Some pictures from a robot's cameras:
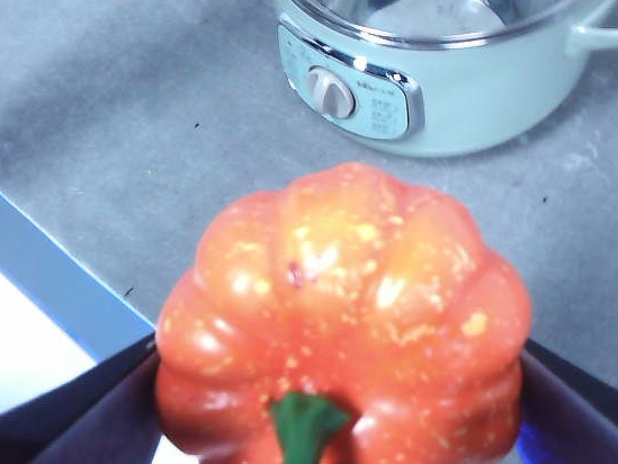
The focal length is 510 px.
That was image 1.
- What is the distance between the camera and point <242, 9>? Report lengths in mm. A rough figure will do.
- 519 millimeters, roughly.
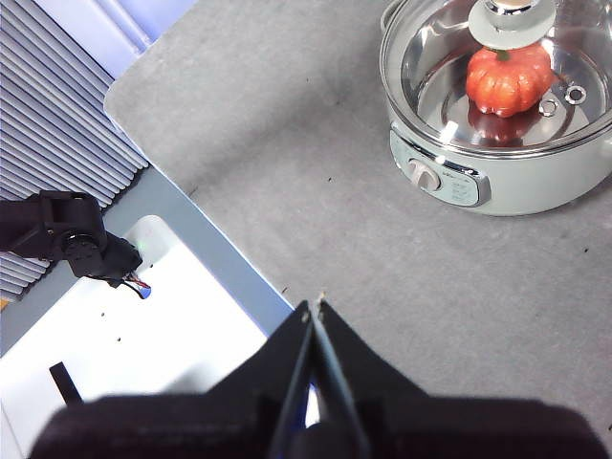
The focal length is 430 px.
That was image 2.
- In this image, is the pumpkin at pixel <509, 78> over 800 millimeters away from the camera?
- no
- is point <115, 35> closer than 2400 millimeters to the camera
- yes
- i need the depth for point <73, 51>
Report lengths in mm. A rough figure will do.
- It's about 1307 millimeters away.
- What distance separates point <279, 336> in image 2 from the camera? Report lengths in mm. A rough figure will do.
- About 103 millimeters from the camera.
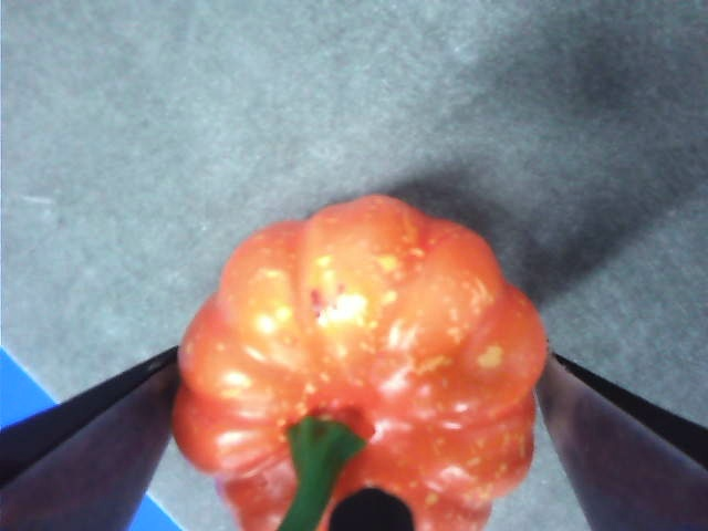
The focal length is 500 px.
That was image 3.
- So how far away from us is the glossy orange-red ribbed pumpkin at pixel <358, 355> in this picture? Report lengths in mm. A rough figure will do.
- 90 millimeters, roughly.
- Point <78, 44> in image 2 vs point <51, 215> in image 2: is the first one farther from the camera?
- yes
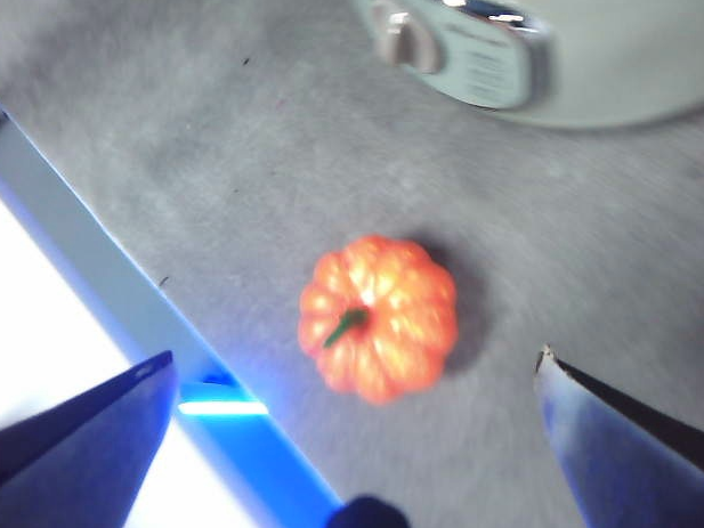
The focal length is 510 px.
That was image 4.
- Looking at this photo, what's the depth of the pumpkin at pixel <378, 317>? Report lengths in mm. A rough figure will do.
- Looks like 250 millimeters.
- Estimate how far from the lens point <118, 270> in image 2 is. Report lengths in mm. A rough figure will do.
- The depth is 576 millimeters.
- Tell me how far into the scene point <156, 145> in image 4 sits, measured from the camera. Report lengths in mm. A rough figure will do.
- Around 362 millimeters.
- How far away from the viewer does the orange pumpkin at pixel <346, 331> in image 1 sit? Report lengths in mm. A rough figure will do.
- 92 millimeters.
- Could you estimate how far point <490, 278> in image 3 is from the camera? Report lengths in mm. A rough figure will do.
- That's 96 millimeters.
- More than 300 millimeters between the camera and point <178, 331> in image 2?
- yes
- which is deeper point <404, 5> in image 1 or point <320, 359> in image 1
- Point <404, 5> in image 1, I'd say.
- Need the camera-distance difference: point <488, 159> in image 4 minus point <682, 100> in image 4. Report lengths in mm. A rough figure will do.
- About 65 millimeters further away.
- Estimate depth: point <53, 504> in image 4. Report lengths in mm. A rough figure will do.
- It's roughly 80 millimeters from the lens.
